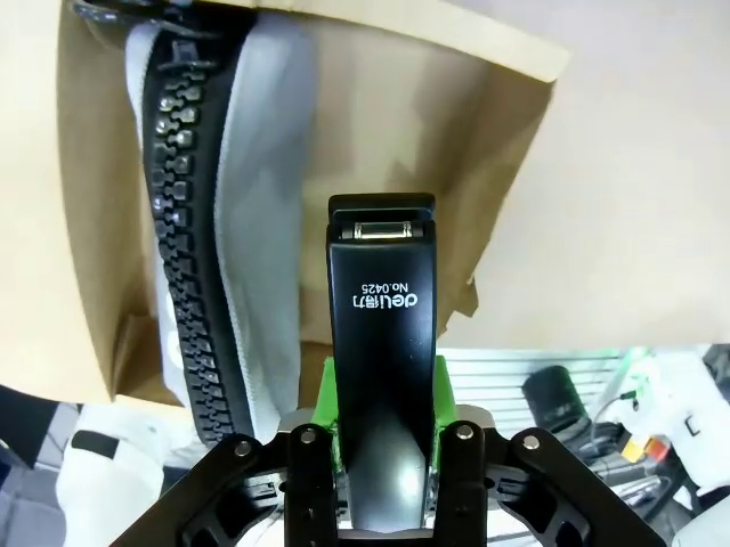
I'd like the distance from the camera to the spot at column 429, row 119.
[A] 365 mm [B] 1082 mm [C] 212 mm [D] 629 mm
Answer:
C
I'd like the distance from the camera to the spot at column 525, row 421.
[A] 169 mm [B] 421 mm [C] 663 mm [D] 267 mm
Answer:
C
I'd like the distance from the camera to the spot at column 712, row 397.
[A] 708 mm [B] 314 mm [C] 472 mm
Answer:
C
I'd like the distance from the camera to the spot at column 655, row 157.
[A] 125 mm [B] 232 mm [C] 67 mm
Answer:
B
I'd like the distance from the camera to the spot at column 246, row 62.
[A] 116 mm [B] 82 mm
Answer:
A
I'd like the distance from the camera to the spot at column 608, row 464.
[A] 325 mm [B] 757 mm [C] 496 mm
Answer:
B
